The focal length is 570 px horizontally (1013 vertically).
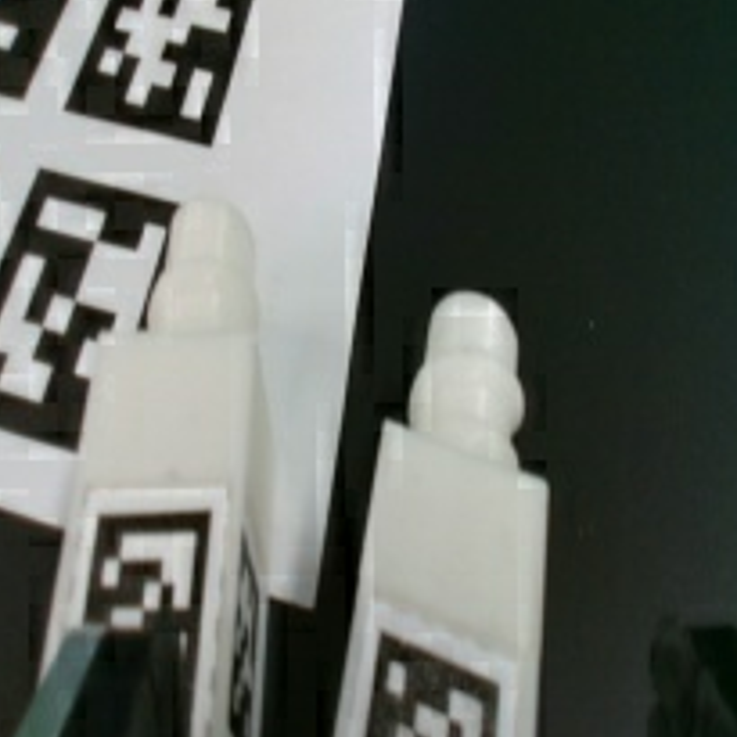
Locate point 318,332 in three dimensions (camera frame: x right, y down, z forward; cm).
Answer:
(-1.3, -0.5, 14.7)

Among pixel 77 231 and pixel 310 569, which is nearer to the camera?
pixel 310 569

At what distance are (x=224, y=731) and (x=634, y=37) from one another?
0.174 m

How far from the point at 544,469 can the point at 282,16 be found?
0.119 m

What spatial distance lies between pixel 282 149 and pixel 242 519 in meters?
0.086

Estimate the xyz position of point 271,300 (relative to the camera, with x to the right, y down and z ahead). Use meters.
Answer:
(-0.026, -0.010, 0.151)

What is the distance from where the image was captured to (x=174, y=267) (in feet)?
0.401

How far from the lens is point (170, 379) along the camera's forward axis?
0.108 meters

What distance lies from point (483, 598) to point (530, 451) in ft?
0.159

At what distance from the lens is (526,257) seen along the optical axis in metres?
0.155

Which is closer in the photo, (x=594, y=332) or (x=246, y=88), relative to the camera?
(x=594, y=332)

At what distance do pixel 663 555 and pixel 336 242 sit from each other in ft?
0.301

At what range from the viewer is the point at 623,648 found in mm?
120

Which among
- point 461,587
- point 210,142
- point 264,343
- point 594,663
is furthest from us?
point 210,142

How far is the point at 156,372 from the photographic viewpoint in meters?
0.108

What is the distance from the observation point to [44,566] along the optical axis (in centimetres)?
12.7

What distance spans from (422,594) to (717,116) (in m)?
0.143

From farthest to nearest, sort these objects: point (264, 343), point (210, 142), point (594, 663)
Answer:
point (210, 142), point (264, 343), point (594, 663)

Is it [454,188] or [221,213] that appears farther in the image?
[454,188]

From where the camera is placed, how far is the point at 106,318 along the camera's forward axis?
149 millimetres

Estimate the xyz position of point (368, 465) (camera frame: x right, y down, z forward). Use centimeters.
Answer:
(0.0, 1.3, 13.4)

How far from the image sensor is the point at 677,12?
0.191 metres

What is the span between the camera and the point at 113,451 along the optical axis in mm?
104
